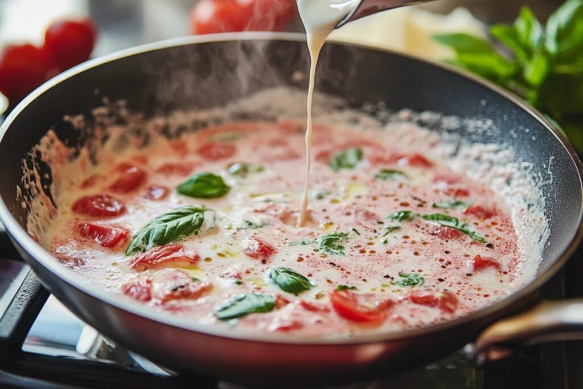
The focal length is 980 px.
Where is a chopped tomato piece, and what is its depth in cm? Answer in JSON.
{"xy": [164, 258], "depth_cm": 48.6}
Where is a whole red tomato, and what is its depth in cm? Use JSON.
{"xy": [69, 43], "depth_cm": 67.4}
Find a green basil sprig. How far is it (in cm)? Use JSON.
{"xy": [171, 228], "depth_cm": 50.7}
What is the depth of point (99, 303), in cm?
39.3
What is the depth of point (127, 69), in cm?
59.2
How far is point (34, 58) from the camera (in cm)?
65.6
